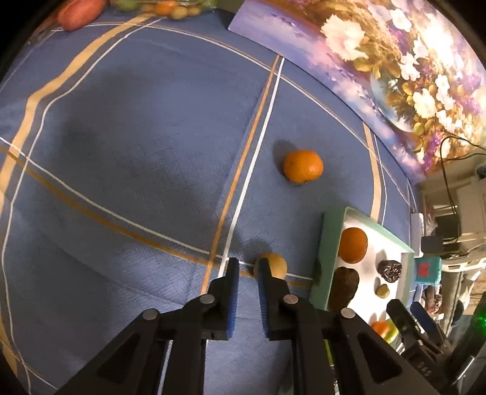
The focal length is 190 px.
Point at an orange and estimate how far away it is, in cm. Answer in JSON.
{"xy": [302, 166], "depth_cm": 14.6}
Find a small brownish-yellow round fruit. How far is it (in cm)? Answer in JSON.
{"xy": [277, 263], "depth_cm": 12.5}
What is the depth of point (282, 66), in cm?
19.6
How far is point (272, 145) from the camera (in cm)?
16.5
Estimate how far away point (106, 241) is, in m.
0.099
